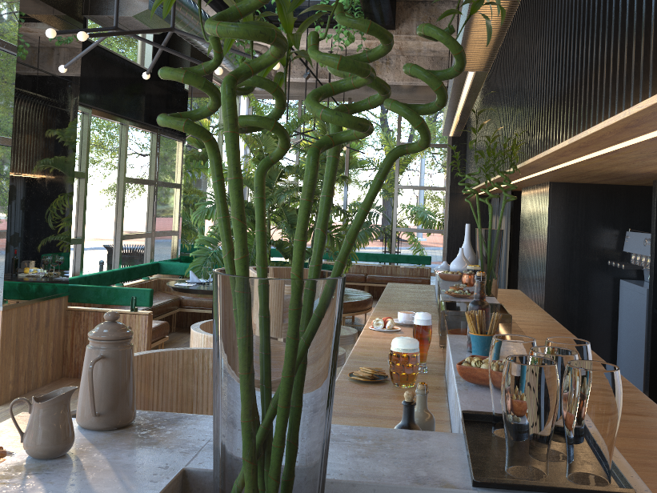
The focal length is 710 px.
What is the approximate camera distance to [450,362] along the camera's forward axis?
2.38 metres

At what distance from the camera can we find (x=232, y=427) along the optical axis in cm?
104

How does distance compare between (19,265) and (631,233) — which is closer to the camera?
(19,265)

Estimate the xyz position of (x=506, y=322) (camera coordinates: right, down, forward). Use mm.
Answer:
(785, 335, 3117)

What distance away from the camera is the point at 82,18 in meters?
6.59

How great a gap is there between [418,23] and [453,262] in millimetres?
5123

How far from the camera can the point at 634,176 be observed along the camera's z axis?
549 cm

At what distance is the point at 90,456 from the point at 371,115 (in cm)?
1253

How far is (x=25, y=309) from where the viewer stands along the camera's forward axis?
6.06 m

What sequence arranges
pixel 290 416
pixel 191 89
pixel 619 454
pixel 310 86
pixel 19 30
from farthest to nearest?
pixel 310 86
pixel 191 89
pixel 19 30
pixel 619 454
pixel 290 416

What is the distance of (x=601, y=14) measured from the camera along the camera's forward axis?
286 cm

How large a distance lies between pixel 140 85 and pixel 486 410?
786 centimetres

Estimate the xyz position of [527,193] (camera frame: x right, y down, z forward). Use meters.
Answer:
(2.40, -0.64, 8.42)

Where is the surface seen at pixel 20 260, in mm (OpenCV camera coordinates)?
(-2498, 106, 5936)

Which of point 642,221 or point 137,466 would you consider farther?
point 642,221

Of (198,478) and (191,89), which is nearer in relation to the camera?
(198,478)

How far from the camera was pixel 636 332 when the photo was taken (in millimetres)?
6211

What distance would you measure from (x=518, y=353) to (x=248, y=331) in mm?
705

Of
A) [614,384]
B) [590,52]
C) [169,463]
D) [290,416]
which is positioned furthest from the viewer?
[590,52]

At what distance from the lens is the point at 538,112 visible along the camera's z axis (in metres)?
4.47

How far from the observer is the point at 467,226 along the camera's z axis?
518cm

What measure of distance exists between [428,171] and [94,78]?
7286 millimetres

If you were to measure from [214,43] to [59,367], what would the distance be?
6178 mm
